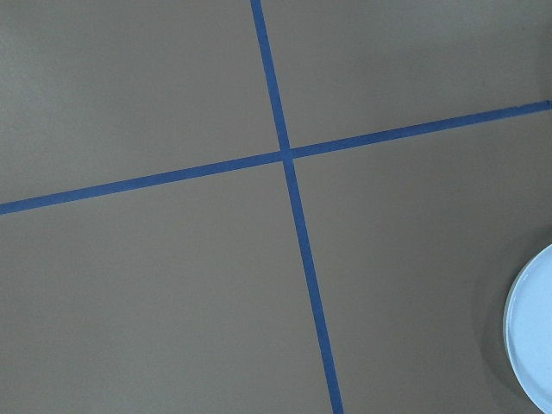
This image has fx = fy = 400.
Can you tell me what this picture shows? It shows a plain grey surface with two blue lines crossing on it, and part of a pale, round, plate-like object at the right edge.
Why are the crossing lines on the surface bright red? They're blue, not red.
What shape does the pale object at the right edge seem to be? Round, partly cut off
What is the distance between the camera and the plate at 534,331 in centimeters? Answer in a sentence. Looking through the camera, the plate at 534,331 is about 37.7 centimetres away.
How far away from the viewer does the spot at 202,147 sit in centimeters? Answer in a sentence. The spot at 202,147 has a depth from the camera of 38.6 centimetres.
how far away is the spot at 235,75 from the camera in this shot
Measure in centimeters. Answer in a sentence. The spot at 235,75 lies at roughly 39.0 centimetres from the camera.
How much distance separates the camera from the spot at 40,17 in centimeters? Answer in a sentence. The range from the camera to the spot at 40,17 is 39.0 centimetres.
